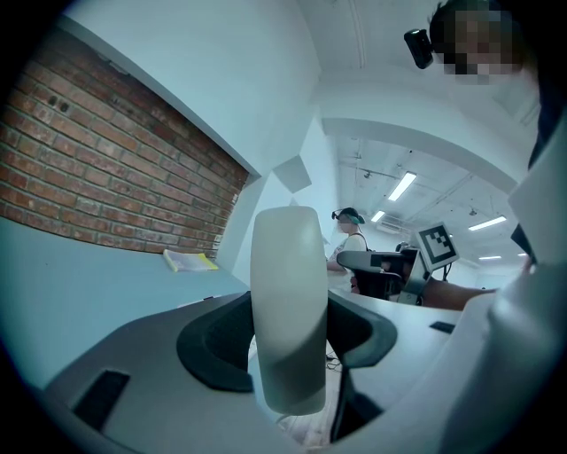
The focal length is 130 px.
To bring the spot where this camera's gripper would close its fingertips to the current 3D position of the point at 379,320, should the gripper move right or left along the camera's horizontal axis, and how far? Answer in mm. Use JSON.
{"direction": "right", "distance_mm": 33}

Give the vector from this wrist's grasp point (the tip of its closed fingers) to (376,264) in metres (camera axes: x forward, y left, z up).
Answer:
(0.064, -0.128, -0.006)

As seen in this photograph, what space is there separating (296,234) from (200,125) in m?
0.727

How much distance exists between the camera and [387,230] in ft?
15.117

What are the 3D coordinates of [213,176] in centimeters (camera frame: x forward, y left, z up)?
(71.3, 42.6, 28.6)

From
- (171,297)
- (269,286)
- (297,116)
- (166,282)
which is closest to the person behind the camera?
(269,286)

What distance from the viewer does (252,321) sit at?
80 millimetres

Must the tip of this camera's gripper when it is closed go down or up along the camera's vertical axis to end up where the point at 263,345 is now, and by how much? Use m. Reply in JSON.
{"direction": "down", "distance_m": 0.026}

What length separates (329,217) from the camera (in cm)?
337.3

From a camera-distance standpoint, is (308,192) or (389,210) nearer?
(308,192)

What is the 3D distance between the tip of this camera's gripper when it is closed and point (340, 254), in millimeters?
141

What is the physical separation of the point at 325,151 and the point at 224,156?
5.507ft

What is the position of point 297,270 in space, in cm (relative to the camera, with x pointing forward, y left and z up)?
(7.7, -0.7, -2.7)

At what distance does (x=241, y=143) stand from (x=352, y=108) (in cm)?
100.7

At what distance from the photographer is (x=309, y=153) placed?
931 mm

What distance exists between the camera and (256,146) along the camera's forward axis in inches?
29.64

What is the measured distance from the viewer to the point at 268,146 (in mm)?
842

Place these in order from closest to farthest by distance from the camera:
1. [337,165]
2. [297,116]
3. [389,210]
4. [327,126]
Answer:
1. [297,116]
2. [327,126]
3. [337,165]
4. [389,210]

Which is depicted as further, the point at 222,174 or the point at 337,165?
the point at 337,165

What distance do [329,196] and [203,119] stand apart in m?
2.681

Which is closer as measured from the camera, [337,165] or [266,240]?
[266,240]

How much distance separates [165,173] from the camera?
1.573 ft

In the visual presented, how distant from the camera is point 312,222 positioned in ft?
0.286

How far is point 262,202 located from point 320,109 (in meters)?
0.928

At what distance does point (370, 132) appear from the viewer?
89.0cm

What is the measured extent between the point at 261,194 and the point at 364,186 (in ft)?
11.469

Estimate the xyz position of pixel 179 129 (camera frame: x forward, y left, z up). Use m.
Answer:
(0.455, 0.500, 0.452)
